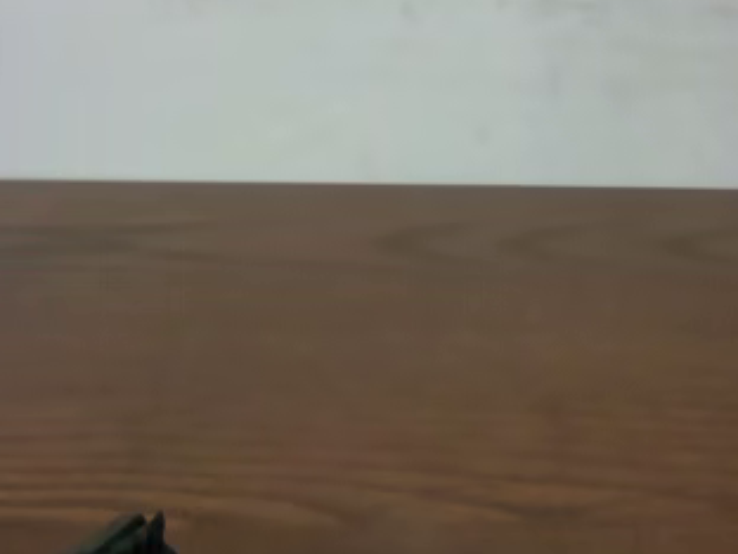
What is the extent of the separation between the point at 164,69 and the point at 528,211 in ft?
0.93

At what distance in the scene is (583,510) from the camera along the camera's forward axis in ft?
1.03

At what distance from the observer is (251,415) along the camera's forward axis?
384 mm

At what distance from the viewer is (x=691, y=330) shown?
425mm

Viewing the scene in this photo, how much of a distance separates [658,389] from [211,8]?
40.7cm

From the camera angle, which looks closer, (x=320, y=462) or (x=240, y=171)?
(x=320, y=462)

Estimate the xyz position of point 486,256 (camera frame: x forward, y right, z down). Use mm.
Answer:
(515, 80, -14)

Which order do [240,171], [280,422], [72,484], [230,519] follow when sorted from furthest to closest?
[240,171] → [280,422] → [72,484] → [230,519]

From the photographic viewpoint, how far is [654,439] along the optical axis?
1.138 feet

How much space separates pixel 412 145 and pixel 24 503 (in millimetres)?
373

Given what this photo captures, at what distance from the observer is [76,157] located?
63.8cm

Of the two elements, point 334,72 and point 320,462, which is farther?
point 334,72

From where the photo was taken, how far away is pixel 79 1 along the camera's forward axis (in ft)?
1.91

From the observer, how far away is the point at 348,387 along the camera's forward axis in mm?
398

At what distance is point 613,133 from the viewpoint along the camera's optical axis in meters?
0.59

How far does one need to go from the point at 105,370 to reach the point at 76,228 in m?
0.18

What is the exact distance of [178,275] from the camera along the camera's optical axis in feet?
1.67

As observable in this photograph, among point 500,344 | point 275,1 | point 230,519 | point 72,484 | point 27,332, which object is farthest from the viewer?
point 275,1

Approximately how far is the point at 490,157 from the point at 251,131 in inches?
7.24

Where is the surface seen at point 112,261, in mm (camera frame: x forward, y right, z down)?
(528, -157, -9)

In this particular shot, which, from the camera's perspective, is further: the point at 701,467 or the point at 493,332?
the point at 493,332

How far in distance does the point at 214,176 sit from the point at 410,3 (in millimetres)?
203

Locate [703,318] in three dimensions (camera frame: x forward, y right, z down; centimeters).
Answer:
(43.4, 20.0, 2.5)
